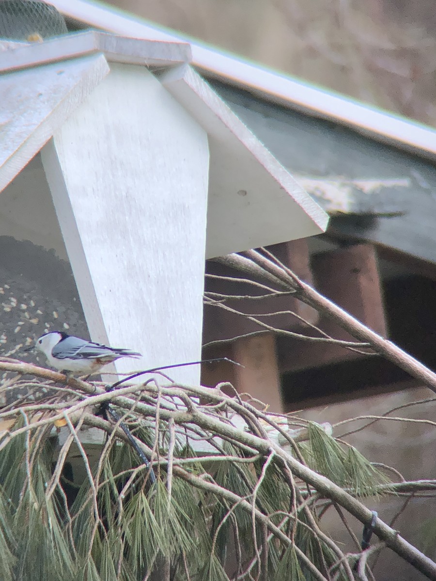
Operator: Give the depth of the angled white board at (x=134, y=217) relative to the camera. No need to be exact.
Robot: 1.6 m
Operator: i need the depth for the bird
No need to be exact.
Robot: 1.5 m
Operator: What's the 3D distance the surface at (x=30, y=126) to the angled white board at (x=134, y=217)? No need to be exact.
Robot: 0.2 m
